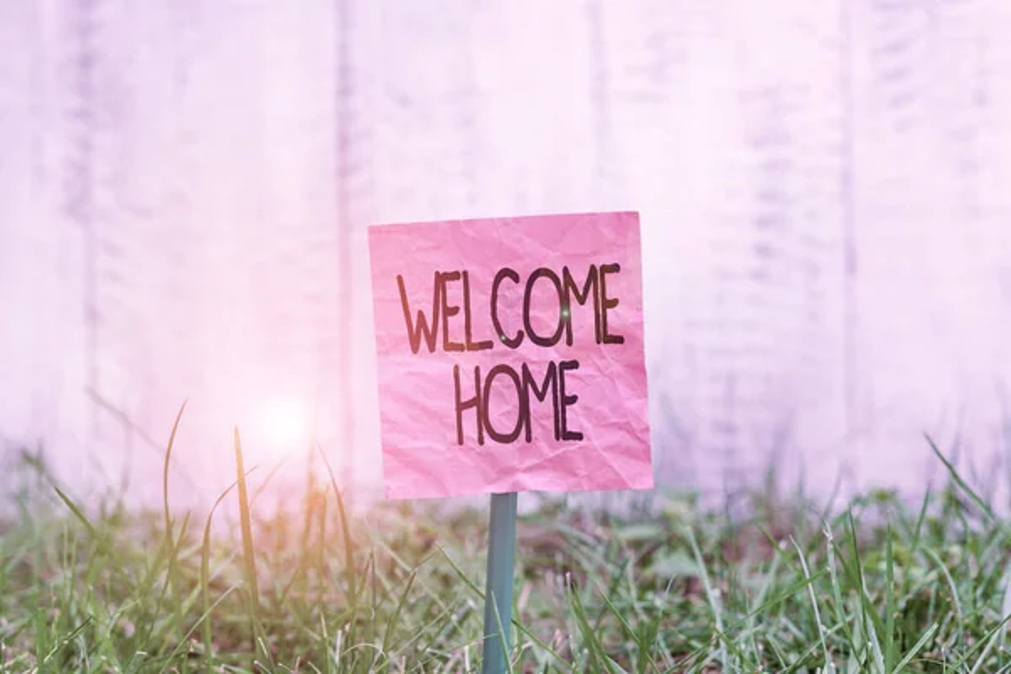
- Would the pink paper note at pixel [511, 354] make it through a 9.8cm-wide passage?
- Yes
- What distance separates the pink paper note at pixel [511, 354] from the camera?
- 39.9cm
